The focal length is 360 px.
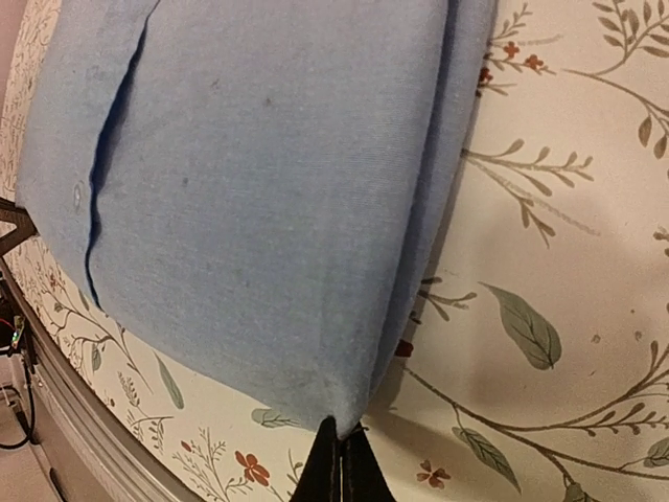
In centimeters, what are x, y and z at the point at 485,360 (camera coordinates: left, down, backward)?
(-3.8, 2.8, -8.3)

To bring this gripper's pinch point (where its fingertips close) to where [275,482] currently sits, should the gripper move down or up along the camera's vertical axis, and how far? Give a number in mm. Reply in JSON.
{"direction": "down", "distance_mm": 45}

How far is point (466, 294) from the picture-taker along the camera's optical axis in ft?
0.275

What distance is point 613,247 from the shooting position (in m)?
0.065

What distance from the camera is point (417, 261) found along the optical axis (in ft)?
0.278

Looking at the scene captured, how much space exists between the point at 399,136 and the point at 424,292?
3.9cm

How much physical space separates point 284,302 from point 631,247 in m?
0.093

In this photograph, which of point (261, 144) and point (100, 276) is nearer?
point (261, 144)

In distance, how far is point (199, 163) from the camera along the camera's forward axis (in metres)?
0.115

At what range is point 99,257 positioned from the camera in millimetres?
159

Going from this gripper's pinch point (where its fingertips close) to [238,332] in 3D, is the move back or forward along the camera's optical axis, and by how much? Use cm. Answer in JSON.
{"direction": "forward", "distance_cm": 1.9}

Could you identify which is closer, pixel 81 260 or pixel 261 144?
pixel 261 144

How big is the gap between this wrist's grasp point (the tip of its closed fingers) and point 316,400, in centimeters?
1.2

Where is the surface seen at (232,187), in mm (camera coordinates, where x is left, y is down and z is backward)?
(33, -19, -108)

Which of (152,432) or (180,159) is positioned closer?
(180,159)

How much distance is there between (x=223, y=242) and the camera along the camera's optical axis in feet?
0.367

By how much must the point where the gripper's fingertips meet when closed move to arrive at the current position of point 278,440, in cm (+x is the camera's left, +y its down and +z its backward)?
(2.3, 2.0, -2.7)

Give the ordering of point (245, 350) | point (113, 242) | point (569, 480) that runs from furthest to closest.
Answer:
point (113, 242) → point (245, 350) → point (569, 480)

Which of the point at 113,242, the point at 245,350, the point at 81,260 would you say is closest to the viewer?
the point at 245,350

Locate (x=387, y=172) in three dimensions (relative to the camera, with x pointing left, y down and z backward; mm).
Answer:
(-12, -18, -82)

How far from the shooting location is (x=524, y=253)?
2.99 inches

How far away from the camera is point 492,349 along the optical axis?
0.267ft

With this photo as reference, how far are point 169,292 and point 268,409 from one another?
0.059 metres

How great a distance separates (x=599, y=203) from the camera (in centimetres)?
6.6

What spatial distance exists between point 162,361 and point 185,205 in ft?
0.272

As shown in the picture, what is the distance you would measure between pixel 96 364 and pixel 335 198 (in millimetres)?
221

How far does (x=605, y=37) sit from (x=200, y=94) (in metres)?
0.126
